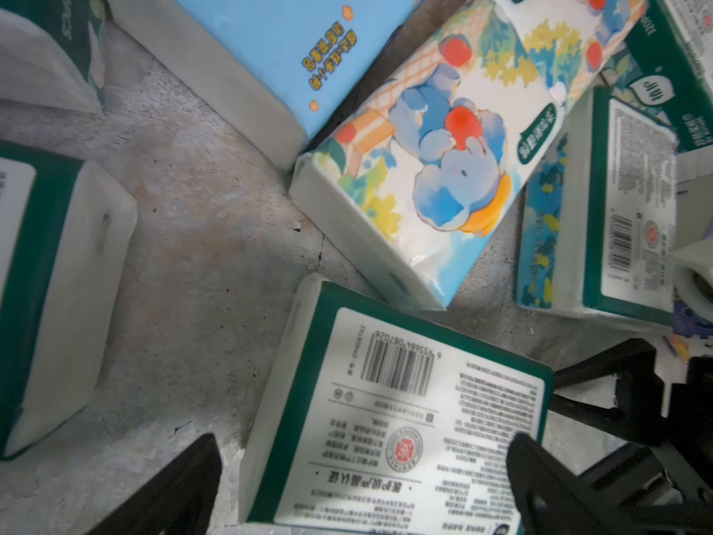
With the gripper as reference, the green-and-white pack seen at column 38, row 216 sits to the left.
